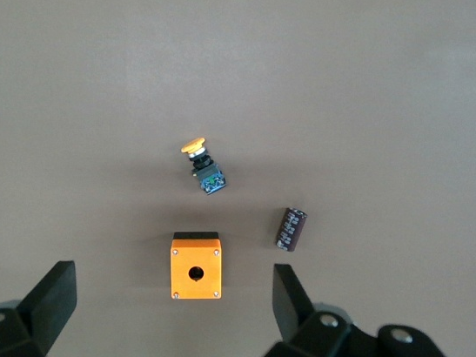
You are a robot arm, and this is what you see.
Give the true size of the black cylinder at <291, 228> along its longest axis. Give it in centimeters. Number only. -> 7
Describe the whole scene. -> Three small objects lie on a plain grey surface: a push button with a yellow cap, a dark cylinder with pale markings, and an orange box with a round hole in its face. Two black gripper fingers reach in from the bottom corners.
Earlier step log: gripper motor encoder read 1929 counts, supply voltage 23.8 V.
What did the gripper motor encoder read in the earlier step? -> The gripper motor encoder read 1929 counts.
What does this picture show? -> It shows a yellow-capped button, a dark cylindrical part and an orange box with a hole on a grey surface, with black gripper fingers at the lower edges.
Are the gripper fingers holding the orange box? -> No, the orange box is resting on the surface between the fingers.
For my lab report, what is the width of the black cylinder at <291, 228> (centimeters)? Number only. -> 3
